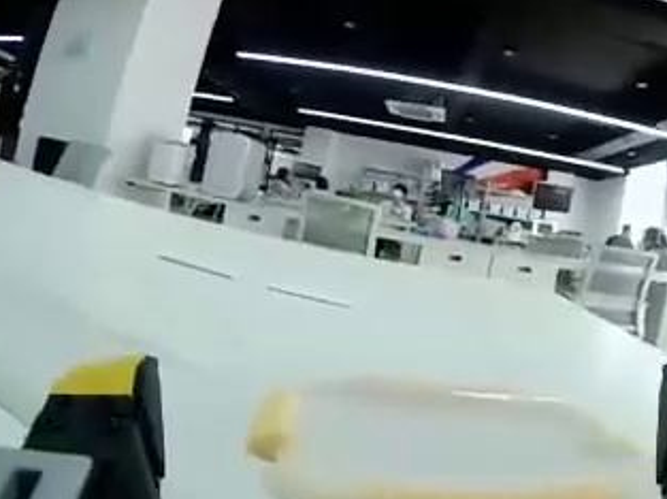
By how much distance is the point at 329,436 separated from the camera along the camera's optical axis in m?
0.255

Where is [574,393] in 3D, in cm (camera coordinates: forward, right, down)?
(35.5, 21.1, 14.1)

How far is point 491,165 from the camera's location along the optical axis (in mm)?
4741

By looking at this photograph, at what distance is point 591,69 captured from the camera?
11.450ft

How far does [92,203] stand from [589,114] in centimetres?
502.8

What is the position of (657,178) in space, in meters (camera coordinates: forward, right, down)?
(4.367, 3.880, -0.733)

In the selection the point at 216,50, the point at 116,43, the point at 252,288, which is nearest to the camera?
the point at 252,288

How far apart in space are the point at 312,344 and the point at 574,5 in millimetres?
3399

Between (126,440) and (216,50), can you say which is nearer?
(126,440)

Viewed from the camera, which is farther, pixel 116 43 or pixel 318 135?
pixel 318 135

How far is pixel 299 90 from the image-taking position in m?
4.937

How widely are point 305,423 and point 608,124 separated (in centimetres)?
535.8

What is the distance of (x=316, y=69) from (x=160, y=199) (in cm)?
263.9

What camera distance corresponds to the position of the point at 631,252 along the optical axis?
2.234 m

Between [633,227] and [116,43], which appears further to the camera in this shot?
[633,227]

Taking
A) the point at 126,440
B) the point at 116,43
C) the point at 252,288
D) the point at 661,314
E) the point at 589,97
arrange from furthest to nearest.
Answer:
1. the point at 589,97
2. the point at 116,43
3. the point at 661,314
4. the point at 252,288
5. the point at 126,440

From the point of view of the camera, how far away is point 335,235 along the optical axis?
247.1 cm

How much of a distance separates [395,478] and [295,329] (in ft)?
0.844

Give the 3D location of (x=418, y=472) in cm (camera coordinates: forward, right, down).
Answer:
(22.3, 4.1, 12.4)

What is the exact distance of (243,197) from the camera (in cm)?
278.5

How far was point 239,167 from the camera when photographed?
2.726m

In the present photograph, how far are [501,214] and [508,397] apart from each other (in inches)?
186.93

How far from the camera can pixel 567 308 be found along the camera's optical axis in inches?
32.79
